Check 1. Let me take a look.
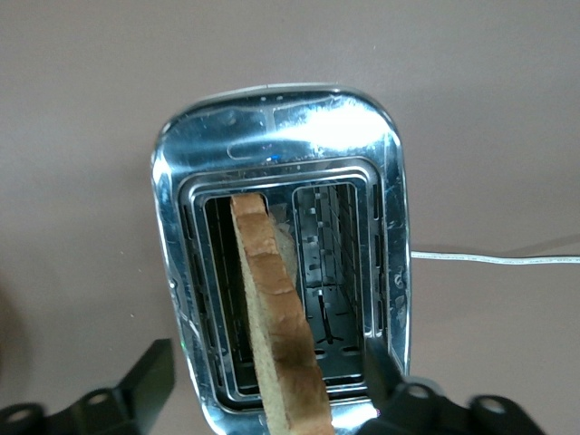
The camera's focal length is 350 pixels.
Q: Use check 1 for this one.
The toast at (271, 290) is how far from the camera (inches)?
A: 6.6
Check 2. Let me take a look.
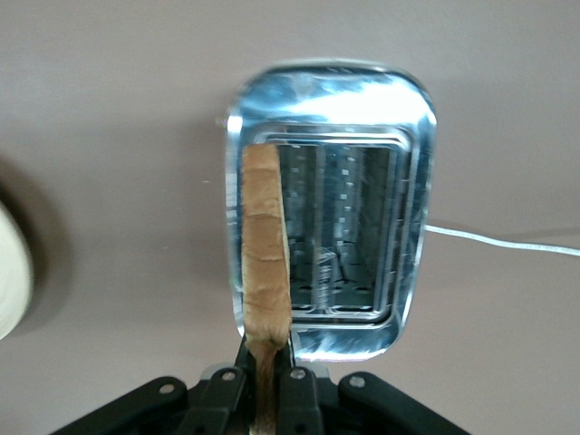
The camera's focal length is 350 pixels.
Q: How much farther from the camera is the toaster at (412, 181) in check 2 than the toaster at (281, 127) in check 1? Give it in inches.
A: 2.6
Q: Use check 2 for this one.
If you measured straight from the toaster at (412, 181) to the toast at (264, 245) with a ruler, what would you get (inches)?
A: 5.9
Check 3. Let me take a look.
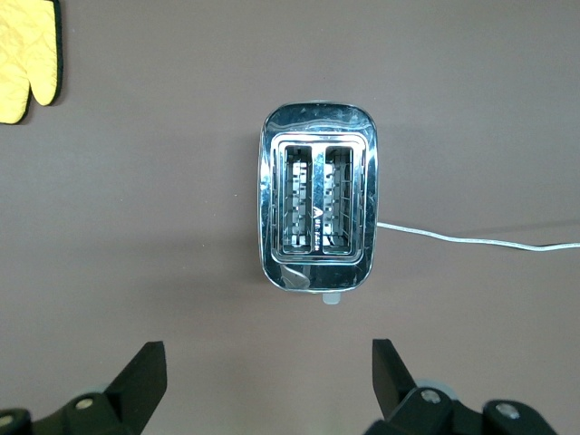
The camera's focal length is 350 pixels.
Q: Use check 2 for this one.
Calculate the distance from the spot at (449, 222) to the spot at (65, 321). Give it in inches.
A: 22.2
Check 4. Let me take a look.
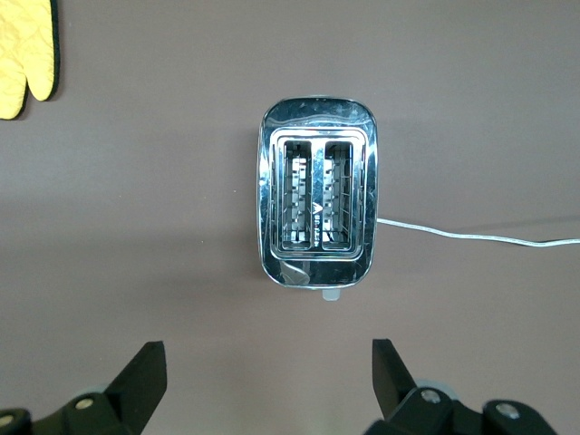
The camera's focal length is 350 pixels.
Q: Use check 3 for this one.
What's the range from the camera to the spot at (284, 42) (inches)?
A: 23.8
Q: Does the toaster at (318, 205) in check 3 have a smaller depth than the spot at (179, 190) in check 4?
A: yes
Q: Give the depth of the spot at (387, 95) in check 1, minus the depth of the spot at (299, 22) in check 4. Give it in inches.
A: -9.3
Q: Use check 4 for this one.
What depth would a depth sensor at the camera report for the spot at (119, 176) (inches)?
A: 24.9
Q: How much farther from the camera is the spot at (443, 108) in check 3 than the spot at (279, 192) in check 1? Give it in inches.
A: 15.9
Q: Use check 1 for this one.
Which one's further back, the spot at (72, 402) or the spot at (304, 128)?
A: spot at (72, 402)
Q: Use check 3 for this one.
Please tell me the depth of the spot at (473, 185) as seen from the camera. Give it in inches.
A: 24.4
